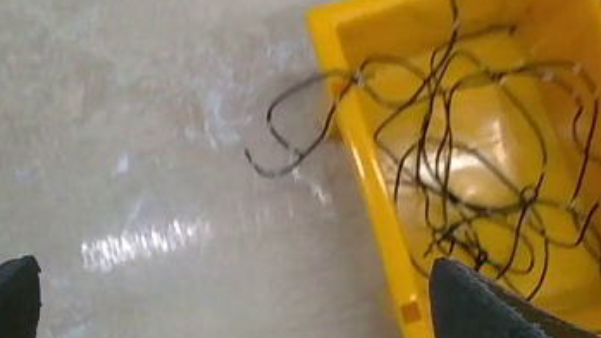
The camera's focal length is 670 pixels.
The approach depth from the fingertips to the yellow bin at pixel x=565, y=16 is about 153 millimetres.
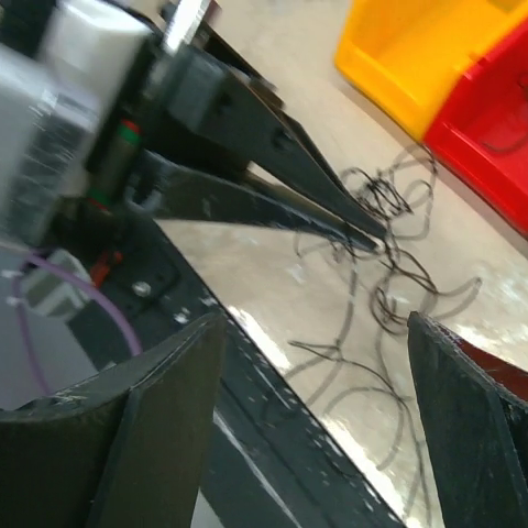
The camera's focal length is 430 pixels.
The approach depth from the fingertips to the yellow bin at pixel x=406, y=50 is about 362 millimetres.
